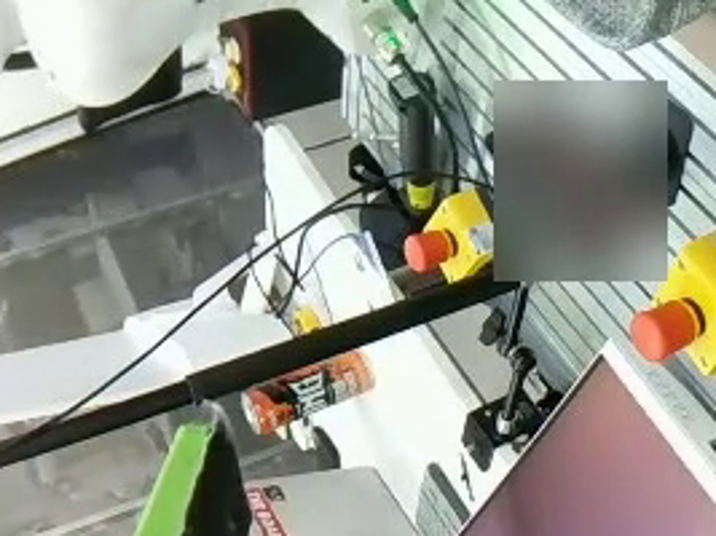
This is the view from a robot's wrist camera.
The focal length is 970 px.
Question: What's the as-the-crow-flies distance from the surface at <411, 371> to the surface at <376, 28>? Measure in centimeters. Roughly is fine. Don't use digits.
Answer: Thirty-seven centimetres

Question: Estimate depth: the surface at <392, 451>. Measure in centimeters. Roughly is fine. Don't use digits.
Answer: One hundred eighteen centimetres

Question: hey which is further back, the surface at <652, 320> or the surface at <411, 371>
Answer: The surface at <411, 371>

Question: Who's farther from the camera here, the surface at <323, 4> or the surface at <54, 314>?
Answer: The surface at <54, 314>

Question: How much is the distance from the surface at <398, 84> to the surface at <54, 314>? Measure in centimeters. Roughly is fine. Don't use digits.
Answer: Two hundred eighty-two centimetres

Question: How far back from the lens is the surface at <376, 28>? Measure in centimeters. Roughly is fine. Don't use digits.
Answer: Ninety-five centimetres

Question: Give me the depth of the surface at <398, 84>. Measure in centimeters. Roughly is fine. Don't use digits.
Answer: Ninety-nine centimetres

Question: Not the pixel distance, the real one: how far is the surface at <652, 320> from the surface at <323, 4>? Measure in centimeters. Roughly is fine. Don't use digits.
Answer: Forty-eight centimetres

